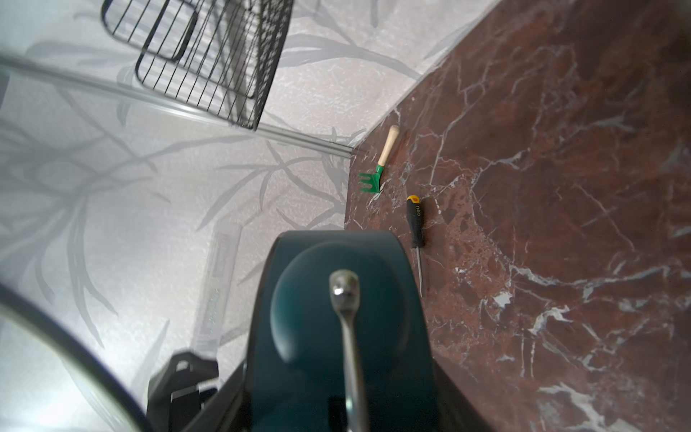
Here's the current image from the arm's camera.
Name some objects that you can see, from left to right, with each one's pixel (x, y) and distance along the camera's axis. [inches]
- green hand rake: [372, 180], 23.9 in
- black yellow screwdriver: [414, 212], 16.4 in

